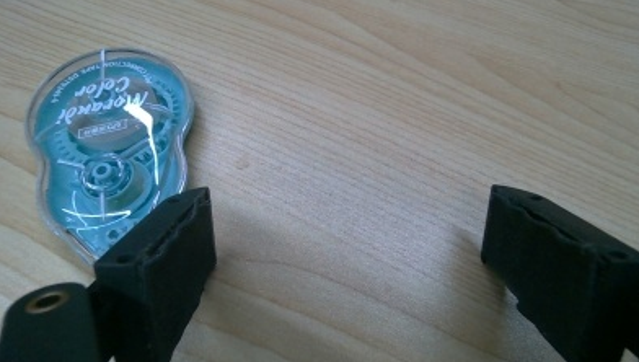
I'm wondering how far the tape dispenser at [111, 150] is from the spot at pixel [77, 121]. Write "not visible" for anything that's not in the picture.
Around 1.6cm.

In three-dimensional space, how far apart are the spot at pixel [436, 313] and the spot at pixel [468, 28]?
Around 12.1cm.

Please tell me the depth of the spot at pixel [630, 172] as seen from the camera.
Around 11.8cm.

